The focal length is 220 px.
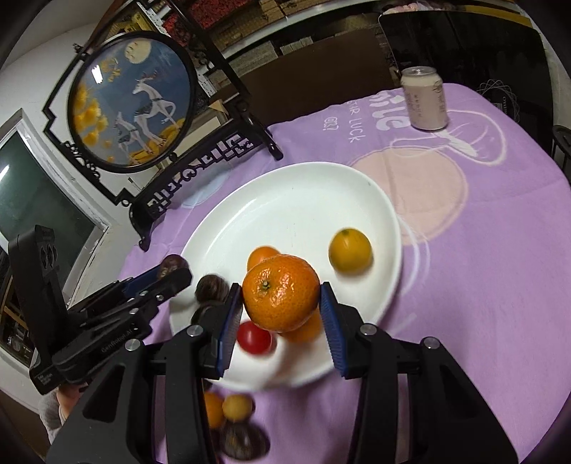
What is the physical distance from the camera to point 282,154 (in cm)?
38.7

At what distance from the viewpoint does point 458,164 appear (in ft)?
0.607

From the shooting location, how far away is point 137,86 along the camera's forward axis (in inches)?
11.01

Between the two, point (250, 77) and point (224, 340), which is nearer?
point (224, 340)

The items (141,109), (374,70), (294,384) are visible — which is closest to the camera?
(294,384)

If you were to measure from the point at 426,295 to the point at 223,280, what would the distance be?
199 mm

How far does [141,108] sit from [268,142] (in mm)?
272

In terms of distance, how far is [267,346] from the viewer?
0.157m

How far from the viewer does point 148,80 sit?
0.917ft

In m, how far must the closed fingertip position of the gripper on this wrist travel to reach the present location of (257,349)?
0.064

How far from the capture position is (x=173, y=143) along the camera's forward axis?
1.261 feet

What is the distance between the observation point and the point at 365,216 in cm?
19.9

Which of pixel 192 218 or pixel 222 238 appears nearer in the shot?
pixel 222 238

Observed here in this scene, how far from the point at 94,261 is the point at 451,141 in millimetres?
1543

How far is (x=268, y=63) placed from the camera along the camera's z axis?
0.806 metres

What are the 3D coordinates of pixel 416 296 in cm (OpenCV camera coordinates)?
(10.4, 4.9, 14.4)

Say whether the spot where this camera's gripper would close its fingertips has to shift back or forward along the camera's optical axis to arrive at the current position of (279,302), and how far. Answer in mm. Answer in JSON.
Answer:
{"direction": "back", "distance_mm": 22}

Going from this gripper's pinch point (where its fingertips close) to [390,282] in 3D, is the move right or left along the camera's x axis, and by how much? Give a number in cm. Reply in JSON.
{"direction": "right", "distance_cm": 7.1}

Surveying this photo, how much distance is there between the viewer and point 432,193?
18.7 cm

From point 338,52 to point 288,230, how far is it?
2.993 feet

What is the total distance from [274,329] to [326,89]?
3.405 ft

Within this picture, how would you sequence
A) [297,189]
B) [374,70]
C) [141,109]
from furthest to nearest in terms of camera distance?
[374,70] > [141,109] > [297,189]

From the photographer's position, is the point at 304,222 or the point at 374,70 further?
the point at 374,70

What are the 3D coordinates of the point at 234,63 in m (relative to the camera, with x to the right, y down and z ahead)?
(-0.246, -0.861, 0.852)

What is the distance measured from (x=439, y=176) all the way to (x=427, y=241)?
8.9cm

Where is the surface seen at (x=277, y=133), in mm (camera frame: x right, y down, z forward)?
(-12, -224, 461)

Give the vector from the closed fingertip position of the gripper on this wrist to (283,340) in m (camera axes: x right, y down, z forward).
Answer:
(-0.001, 0.053, 0.040)
